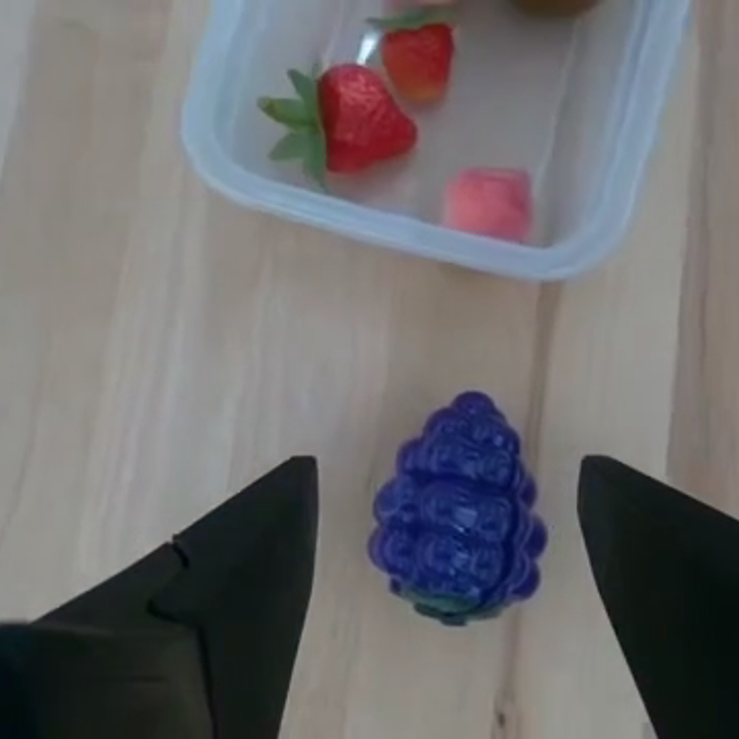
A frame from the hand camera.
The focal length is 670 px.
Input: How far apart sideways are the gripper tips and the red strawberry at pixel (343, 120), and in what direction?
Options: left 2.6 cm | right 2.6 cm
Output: left 2.6 cm
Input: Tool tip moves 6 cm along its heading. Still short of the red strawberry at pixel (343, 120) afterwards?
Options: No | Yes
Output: Yes
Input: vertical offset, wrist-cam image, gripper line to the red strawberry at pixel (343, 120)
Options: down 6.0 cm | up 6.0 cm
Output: up 6.0 cm
